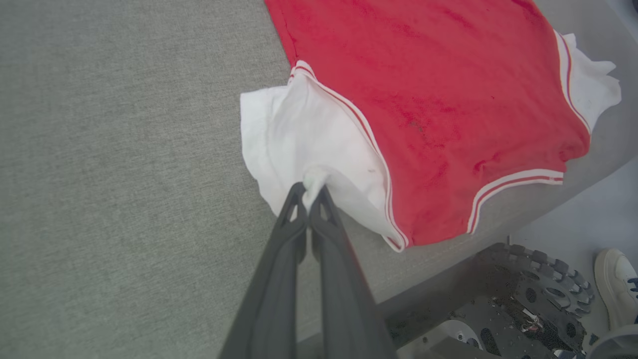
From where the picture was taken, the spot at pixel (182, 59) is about 18.4 centimetres away.
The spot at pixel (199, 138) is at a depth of 17.2 centimetres.
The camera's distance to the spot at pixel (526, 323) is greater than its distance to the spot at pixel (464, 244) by 19.6 centimetres.
